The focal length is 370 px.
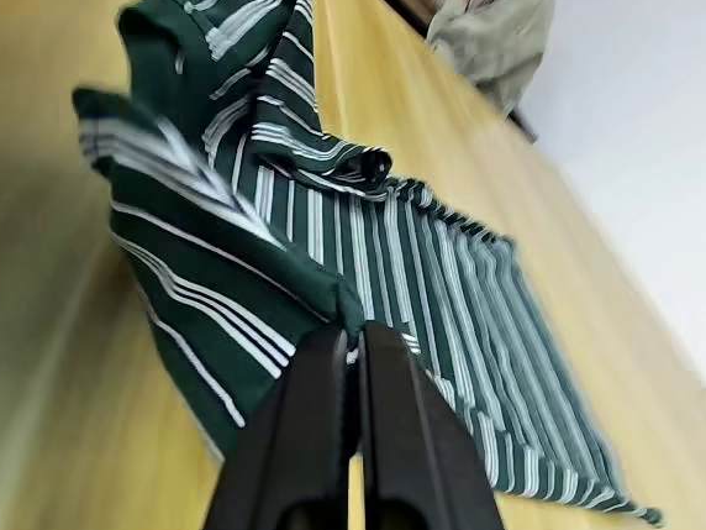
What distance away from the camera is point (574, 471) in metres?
0.246

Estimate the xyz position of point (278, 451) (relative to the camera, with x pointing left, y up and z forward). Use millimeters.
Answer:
(13, -31, 61)

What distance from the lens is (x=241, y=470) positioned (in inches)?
2.33

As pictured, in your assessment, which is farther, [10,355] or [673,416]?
[673,416]

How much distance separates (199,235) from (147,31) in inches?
3.61

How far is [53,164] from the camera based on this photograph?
0.159 metres

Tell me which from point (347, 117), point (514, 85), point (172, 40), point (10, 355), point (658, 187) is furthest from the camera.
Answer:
point (514, 85)

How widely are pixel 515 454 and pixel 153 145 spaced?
0.239 m

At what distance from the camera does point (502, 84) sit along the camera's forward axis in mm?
1051

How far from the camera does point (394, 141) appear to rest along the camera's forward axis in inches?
16.59

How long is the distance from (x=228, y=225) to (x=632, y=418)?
1.497 ft

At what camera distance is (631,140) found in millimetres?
952

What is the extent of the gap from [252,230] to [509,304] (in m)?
0.293

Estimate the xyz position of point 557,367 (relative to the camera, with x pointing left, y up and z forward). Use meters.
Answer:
(-0.189, -0.095, 0.339)

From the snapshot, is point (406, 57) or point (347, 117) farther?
point (406, 57)

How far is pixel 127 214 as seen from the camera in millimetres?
136

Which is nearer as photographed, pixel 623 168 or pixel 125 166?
pixel 125 166

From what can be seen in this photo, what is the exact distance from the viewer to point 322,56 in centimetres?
42.0

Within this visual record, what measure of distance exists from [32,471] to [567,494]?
272mm

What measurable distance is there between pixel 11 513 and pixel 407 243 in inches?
9.86

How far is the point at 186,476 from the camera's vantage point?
0.398 feet

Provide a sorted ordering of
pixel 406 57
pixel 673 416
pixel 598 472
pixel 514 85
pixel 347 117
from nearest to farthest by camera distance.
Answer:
pixel 598 472, pixel 347 117, pixel 673 416, pixel 406 57, pixel 514 85

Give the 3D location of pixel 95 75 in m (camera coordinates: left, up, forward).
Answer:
(0.133, 0.097, 0.203)
